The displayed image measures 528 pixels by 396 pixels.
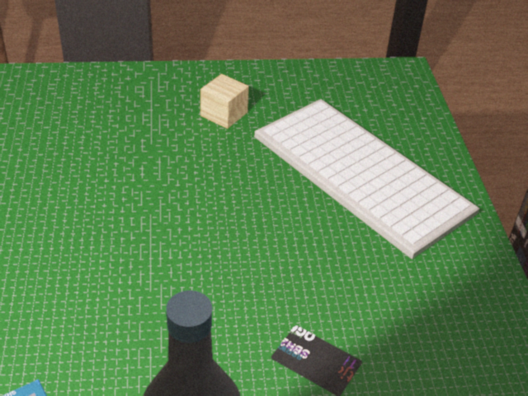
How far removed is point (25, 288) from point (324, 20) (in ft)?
7.521

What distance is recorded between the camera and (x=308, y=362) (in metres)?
0.841

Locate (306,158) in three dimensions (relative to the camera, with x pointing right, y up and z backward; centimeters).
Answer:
(5.8, 5.4, -106.6)

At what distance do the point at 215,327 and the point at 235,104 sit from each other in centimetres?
37.6

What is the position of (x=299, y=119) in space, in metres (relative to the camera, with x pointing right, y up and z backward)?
(0.052, 0.114, -1.131)

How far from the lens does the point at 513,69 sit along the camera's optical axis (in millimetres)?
2802

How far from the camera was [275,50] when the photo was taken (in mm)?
2816

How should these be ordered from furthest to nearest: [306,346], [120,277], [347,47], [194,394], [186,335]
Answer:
1. [347,47]
2. [120,277]
3. [306,346]
4. [194,394]
5. [186,335]

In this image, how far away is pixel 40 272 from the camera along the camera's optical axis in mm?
917

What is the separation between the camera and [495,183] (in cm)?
234.0

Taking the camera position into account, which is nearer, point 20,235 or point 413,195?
point 20,235

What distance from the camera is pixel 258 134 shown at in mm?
1109

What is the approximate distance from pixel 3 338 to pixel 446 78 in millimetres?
2182

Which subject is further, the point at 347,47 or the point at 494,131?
the point at 347,47

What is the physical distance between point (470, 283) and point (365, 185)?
0.627ft

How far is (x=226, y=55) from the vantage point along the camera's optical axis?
2.776 m

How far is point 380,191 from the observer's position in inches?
40.46
